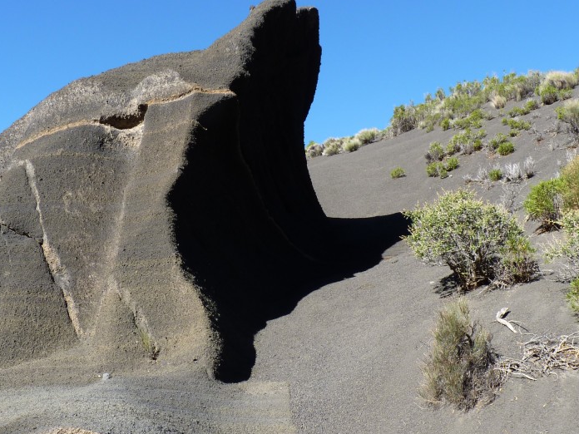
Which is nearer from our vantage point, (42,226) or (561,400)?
(561,400)

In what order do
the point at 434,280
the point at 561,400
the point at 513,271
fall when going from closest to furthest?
the point at 561,400, the point at 513,271, the point at 434,280

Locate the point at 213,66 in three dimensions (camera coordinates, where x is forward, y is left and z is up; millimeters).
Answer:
(12218, 1370, 2695)

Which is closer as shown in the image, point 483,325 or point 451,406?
point 451,406

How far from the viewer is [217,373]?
8381 millimetres

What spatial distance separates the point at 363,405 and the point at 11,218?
629 centimetres

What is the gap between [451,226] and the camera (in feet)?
31.9

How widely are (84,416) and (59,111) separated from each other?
7.10 meters

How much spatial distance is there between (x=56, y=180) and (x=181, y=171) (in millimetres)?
2062

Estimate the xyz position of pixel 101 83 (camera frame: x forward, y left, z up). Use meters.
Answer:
(12.09, 3.37, 2.40)

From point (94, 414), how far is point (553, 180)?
8.80 metres

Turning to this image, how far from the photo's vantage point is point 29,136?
38.6 feet

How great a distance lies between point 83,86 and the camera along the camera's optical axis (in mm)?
12106

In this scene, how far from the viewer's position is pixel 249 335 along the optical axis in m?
10.2

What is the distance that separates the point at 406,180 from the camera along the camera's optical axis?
1001 inches

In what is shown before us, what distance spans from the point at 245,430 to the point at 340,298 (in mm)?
4597

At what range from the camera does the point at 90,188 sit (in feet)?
36.1

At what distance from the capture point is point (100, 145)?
37.5 ft

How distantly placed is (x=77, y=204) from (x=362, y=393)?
5612 millimetres

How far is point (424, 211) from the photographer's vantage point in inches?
410

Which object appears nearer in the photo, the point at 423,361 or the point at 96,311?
the point at 423,361

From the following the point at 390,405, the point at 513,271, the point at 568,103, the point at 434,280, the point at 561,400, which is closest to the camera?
the point at 561,400

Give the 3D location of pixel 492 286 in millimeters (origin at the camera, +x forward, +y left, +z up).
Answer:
(9245, -2685, -925)
